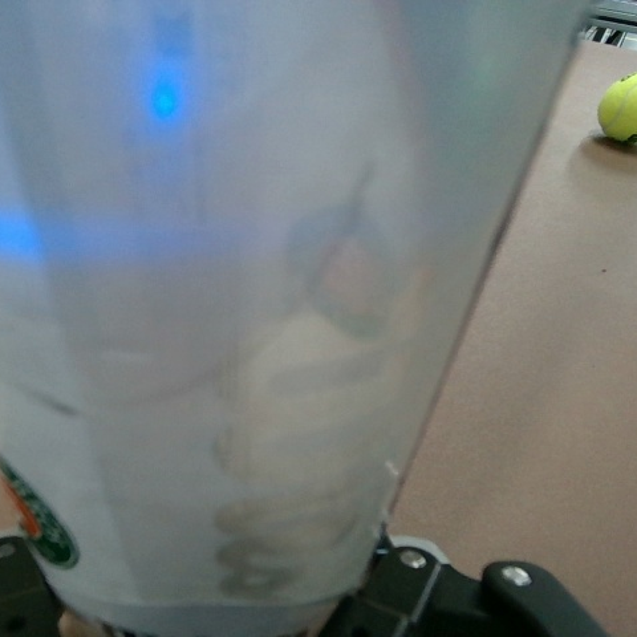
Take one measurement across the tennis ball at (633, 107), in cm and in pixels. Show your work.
Real size ≈ 6.6 cm
Endpoints: (633, 73), (633, 142)
Size in the image = 142 − 73 = 69 px
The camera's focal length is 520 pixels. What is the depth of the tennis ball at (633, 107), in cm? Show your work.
Depth = focal length × real size ÷ size in the image = 520 × 6.6 ÷ 69 = 49.7 cm
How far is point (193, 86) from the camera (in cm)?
5.0
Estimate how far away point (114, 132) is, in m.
0.05
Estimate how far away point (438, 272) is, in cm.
21.1
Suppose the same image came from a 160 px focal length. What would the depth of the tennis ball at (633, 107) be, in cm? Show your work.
Depth = focal length × real size ÷ size in the image = 160 × 6.6 ÷ 69 = 15.3 cm
